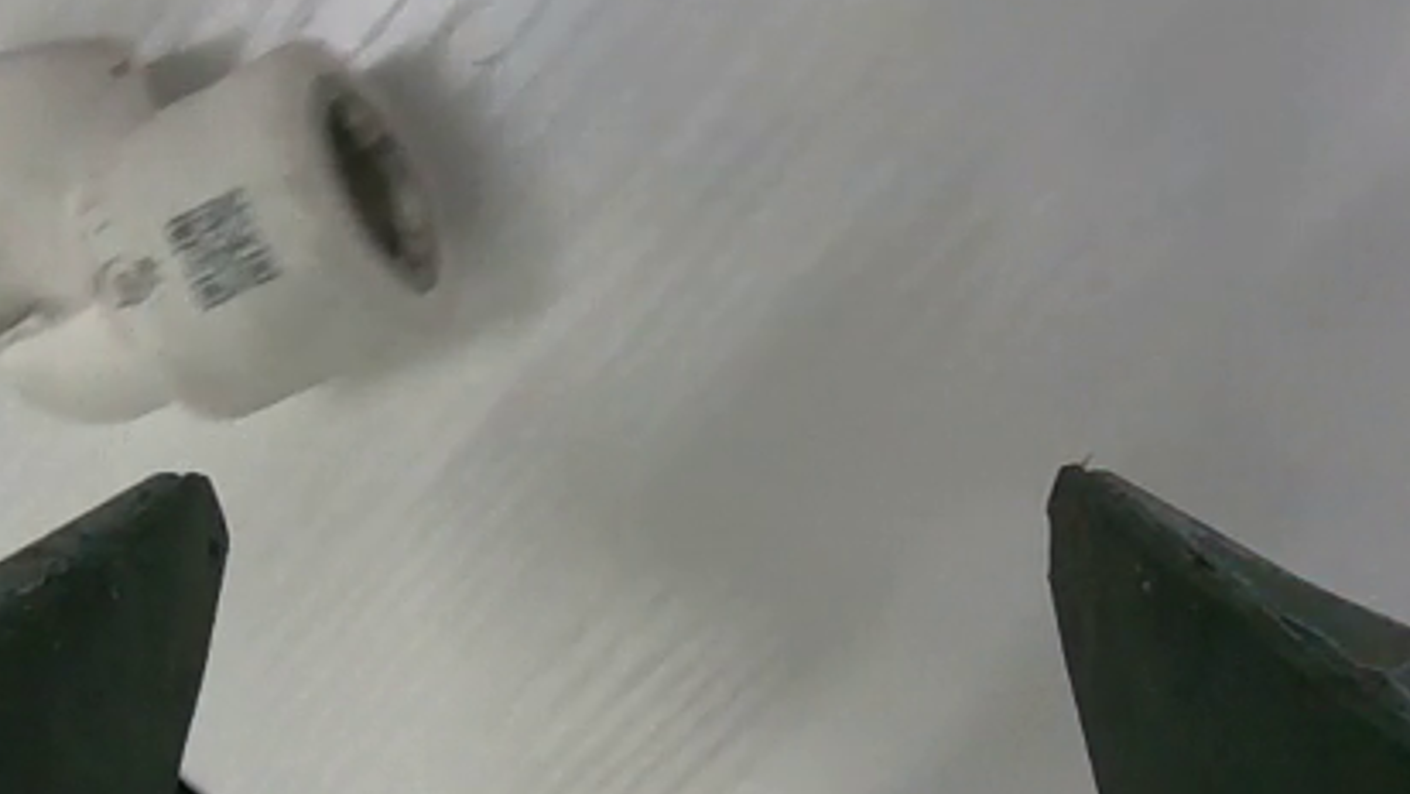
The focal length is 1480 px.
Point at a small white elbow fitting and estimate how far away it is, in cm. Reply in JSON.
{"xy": [183, 251], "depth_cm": 15.9}
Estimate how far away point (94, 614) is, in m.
0.116
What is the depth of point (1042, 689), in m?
0.190
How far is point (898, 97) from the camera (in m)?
0.181
